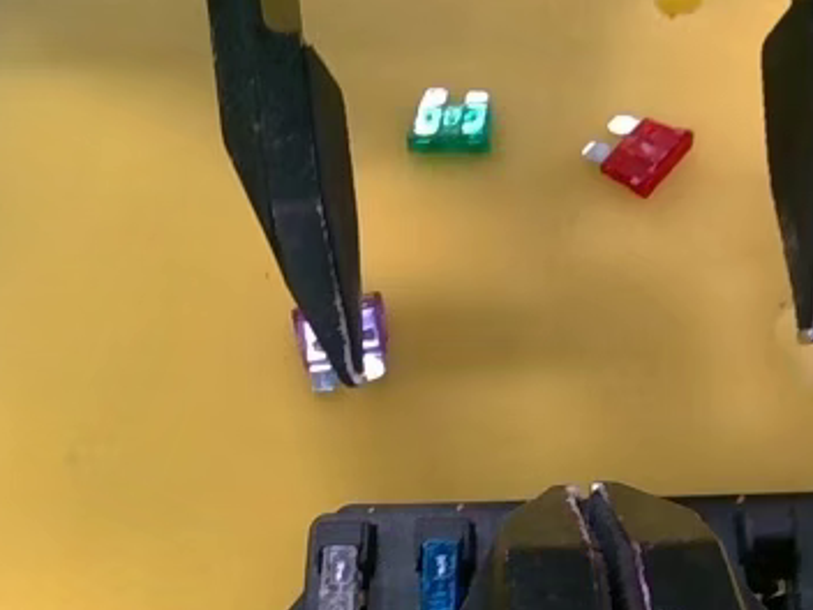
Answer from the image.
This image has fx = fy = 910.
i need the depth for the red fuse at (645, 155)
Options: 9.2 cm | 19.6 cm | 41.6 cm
19.6 cm
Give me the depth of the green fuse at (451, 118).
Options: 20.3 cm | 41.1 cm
20.3 cm
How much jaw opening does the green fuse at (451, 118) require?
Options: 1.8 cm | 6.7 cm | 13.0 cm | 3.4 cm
1.8 cm
